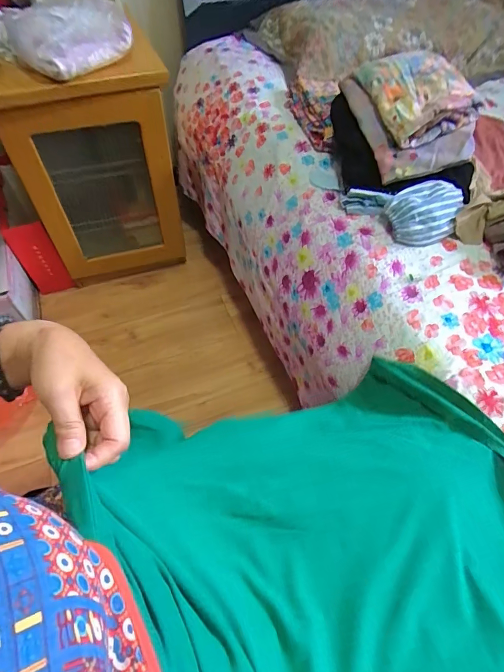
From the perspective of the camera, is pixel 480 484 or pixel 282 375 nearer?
pixel 480 484

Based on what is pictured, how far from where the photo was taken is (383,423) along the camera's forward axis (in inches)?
19.54

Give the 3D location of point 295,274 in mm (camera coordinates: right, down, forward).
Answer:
(80, -116, 712)

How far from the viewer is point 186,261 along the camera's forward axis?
1.302m

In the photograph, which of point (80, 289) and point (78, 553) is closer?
point (78, 553)

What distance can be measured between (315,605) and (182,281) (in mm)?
1002

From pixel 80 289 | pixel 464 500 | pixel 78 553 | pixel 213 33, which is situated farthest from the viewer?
pixel 80 289

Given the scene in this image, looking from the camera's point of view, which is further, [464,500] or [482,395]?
[482,395]

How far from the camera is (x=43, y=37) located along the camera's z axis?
77.6 centimetres

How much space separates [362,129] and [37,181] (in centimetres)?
77.6

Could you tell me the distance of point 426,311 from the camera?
21.86 inches

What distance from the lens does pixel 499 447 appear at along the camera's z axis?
44.2 cm

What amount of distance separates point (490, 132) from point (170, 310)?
2.859ft

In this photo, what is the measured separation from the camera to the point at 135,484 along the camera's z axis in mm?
344

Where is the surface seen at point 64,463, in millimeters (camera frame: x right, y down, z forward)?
(-139, 95, 283)

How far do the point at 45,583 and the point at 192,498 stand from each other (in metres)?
0.191

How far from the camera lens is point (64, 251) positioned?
109.2cm

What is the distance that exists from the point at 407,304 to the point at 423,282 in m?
0.050

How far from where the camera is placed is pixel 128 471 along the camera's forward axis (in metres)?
0.349

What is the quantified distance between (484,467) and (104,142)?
3.359 ft

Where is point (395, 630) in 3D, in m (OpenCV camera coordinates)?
(0.127, 0.261, 0.337)

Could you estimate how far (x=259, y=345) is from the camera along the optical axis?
1.044 m

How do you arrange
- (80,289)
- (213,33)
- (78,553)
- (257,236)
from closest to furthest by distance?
(78,553), (257,236), (213,33), (80,289)
